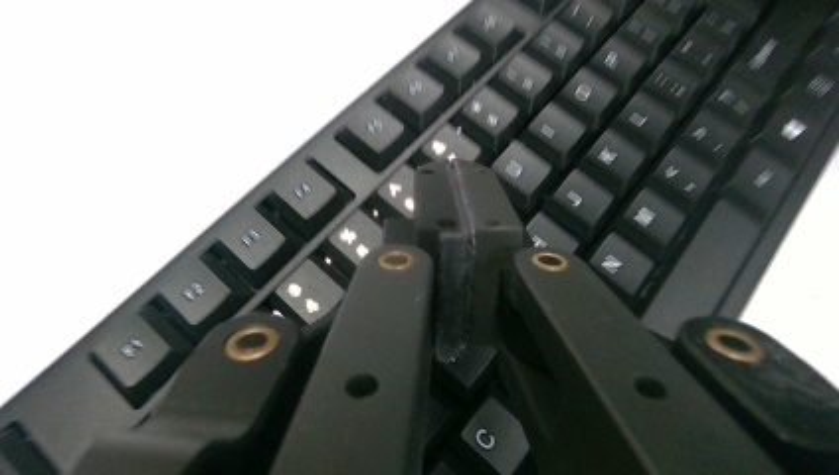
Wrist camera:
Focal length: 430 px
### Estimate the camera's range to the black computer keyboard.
13.3 cm

